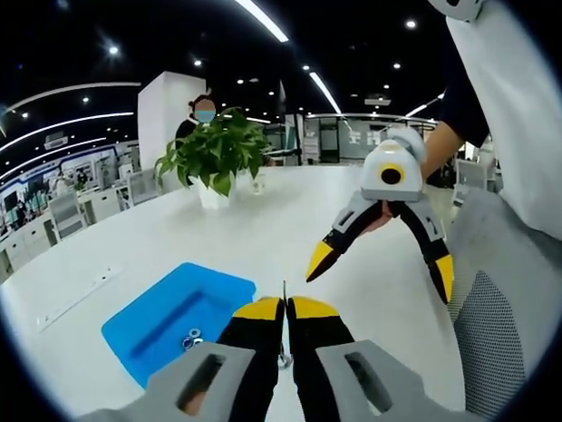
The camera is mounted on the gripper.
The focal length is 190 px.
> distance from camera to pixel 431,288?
206mm
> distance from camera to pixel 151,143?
2685mm
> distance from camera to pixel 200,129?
593mm
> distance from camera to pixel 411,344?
135mm
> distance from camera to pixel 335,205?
600mm
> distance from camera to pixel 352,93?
4364mm
